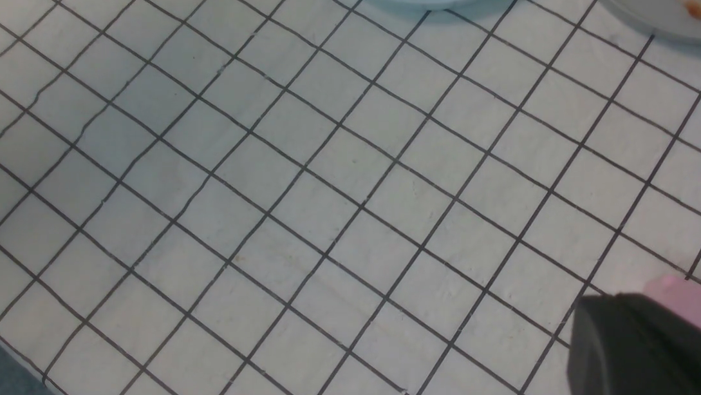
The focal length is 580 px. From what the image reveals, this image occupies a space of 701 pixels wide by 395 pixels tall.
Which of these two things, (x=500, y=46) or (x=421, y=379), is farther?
(x=500, y=46)

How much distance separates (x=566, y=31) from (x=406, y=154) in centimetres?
15.0

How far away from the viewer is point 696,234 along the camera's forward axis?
36.1cm

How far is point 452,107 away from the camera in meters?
0.406

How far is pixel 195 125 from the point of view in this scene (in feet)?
1.380

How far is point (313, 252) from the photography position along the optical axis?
1.252 ft

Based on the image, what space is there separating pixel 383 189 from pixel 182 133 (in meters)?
0.149

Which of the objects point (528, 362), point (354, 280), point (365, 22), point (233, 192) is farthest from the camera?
point (365, 22)

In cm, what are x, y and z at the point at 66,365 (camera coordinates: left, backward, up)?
(17.6, -37.4, -10.4)

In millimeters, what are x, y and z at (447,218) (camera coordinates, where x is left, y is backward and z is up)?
(-63, -380, -14)

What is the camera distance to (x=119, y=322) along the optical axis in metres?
0.379

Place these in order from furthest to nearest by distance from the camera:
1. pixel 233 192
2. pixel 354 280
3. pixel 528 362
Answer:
pixel 233 192 → pixel 354 280 → pixel 528 362

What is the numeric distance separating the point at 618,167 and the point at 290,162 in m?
0.221

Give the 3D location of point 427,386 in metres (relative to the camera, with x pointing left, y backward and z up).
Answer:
(-0.046, -0.347, -0.113)

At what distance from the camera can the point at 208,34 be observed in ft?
1.459

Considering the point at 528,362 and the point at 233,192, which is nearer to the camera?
the point at 528,362

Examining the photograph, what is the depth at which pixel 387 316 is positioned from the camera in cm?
36.4

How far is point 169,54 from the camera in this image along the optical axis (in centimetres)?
44.2

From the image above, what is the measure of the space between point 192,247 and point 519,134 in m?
0.232

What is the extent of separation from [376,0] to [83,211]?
10.12 inches

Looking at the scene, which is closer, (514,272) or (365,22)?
(514,272)

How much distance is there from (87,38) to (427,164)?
274 millimetres

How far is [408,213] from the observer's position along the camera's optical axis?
0.384 m
